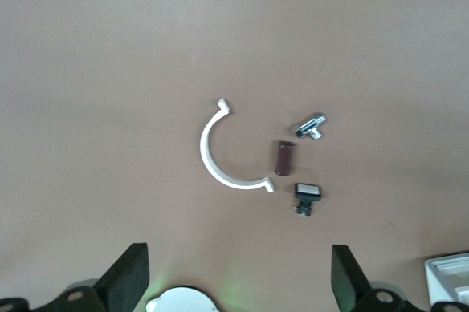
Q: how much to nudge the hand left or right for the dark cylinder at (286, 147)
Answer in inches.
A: 2.3 in right
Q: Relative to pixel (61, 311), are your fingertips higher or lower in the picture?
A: higher
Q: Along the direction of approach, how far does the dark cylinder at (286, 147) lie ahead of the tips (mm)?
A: 407 mm
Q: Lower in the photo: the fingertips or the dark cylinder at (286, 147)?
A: the fingertips
